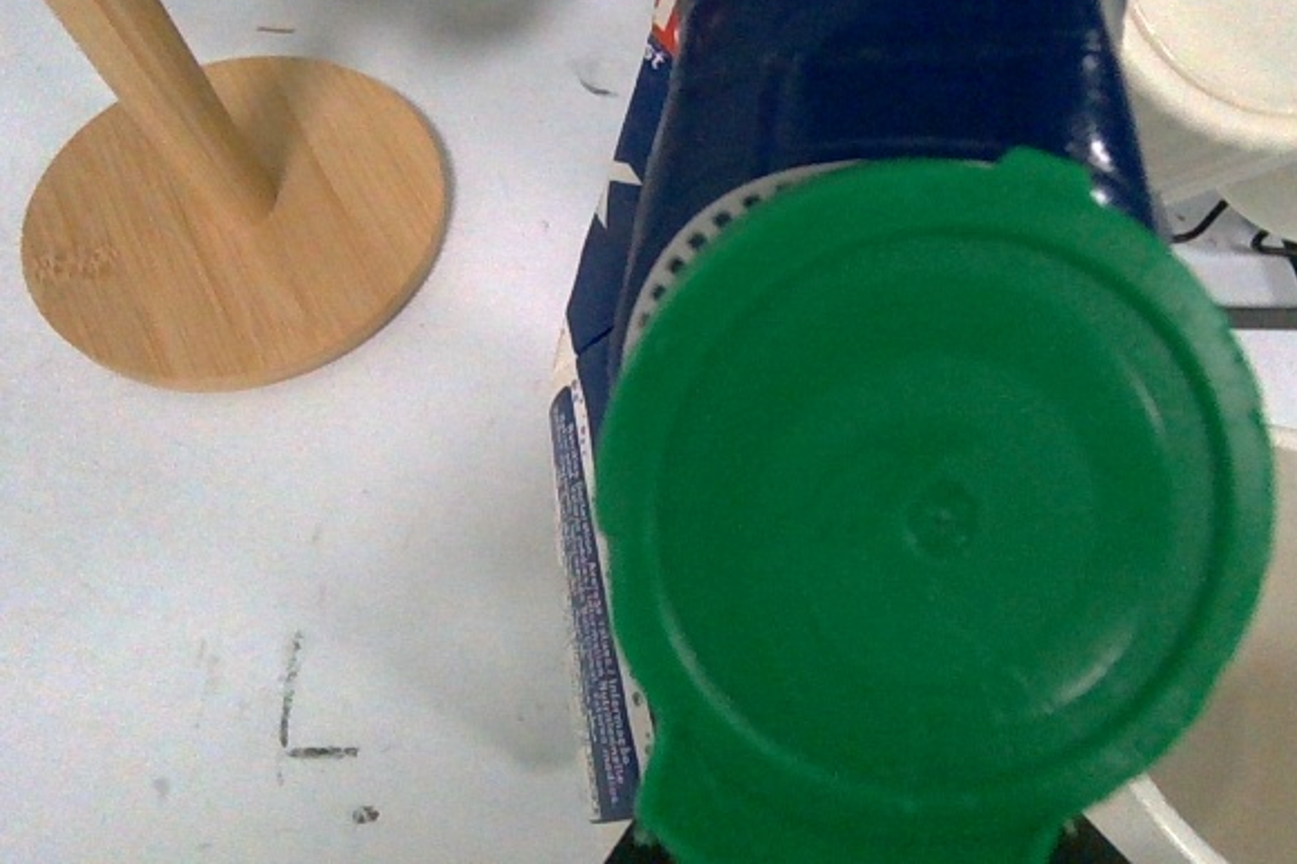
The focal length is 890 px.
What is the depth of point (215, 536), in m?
0.245
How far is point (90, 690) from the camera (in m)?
0.224
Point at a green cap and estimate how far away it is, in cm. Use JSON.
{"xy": [934, 496], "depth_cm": 5.8}
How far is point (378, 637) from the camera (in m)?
0.236
